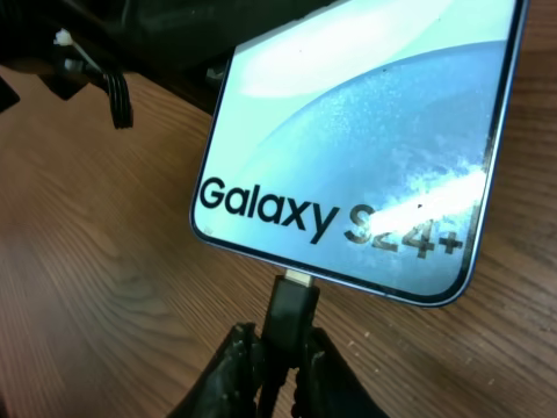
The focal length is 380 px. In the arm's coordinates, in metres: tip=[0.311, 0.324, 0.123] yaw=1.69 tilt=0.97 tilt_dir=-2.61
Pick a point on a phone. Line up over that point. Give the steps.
Phone: pixel (348, 170)
Going straight down, the gripper lands at: (286, 345)
Error right in the picture ≈ 0.024 m
Error up in the picture ≈ 0.036 m
Picture right, in the arm's axes = (cos(yaw), sin(yaw)) = (cos(1.69), sin(1.69)) = (-0.119, 0.993)
Picture up, in the arm's axes = (-sin(yaw), cos(yaw)) = (-0.993, -0.119)
Move = error right × picture right + error up × picture up = 0.024 × (-0.119, 0.993) + 0.036 × (-0.993, -0.119) = (-0.039, 0.020) m
New position = tip + move = (0.311, 0.324) + (-0.039, 0.020) = (0.272, 0.344) m
Length of the move = √((-0.039)² + 0.020²) = 0.044 m
Lined up already (within 0.02 m)? 0.044 ≥ 0.02, so no
